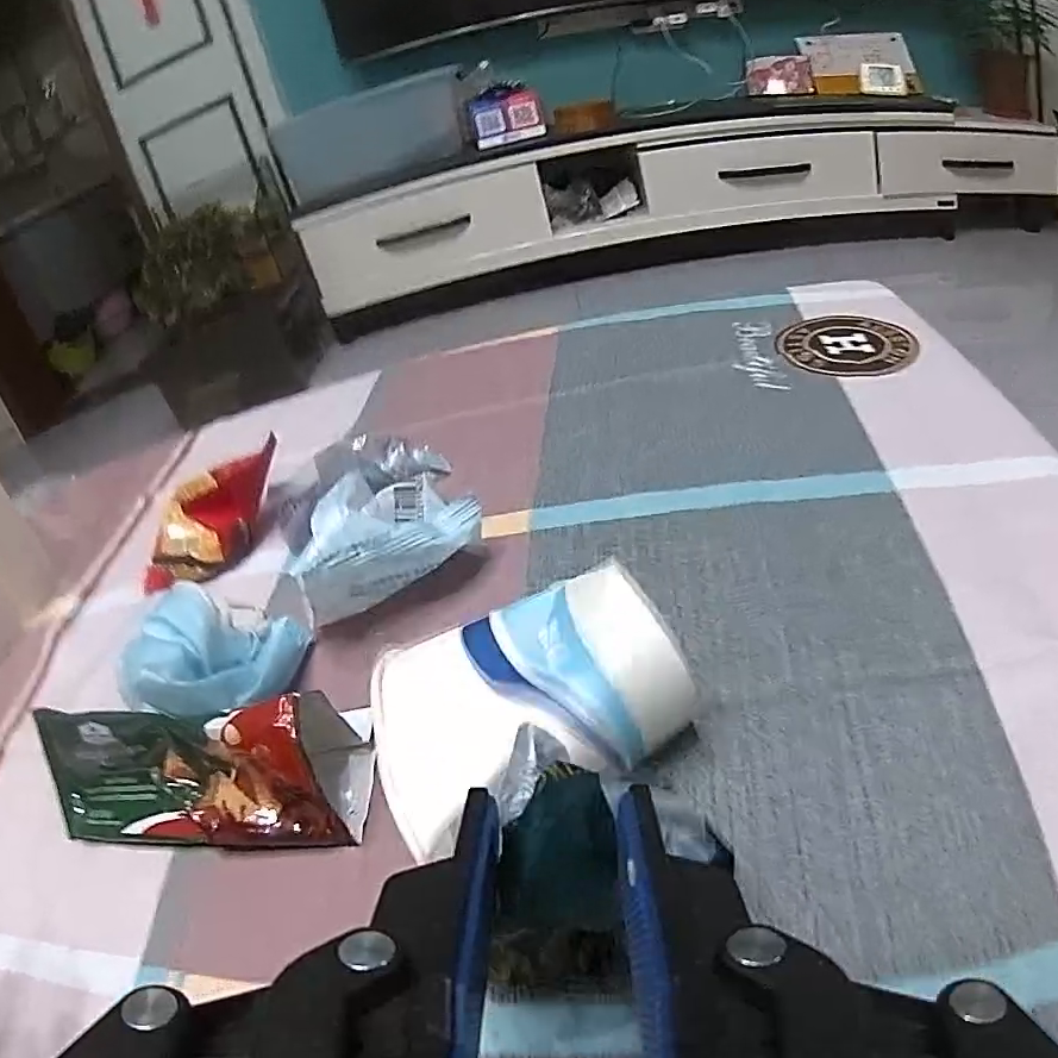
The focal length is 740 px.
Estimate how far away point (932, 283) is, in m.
1.366
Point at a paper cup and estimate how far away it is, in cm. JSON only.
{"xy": [577, 659], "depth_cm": 19.2}
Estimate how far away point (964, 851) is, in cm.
17.1
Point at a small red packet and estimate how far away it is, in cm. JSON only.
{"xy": [207, 531], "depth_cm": 33.5}
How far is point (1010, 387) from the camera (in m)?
1.030
